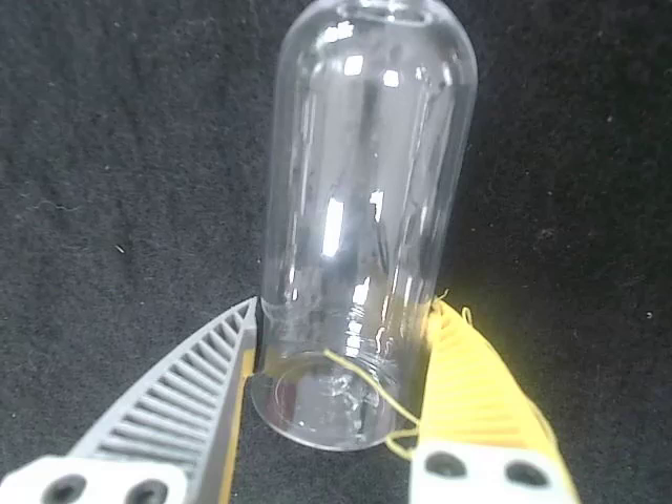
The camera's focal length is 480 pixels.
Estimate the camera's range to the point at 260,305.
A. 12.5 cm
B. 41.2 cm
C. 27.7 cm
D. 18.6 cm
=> A
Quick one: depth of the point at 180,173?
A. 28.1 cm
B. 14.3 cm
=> B
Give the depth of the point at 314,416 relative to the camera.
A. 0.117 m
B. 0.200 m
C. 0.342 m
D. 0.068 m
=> A
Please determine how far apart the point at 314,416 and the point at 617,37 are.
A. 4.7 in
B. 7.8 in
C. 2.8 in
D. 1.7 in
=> A
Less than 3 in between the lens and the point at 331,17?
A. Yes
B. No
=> B
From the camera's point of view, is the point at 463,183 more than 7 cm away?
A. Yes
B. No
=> A
